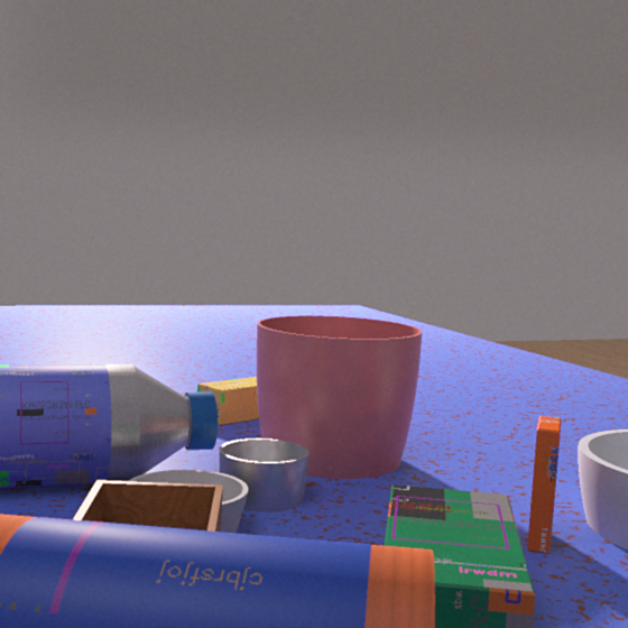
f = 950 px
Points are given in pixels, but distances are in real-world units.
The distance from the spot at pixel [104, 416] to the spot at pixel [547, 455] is 20.5 cm.
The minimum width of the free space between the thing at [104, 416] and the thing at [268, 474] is 1.0 cm.
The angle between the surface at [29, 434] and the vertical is 6°.
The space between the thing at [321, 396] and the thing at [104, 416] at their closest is 3.2 cm.
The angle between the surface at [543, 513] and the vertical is 0°.
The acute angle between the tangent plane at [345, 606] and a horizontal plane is 33°.
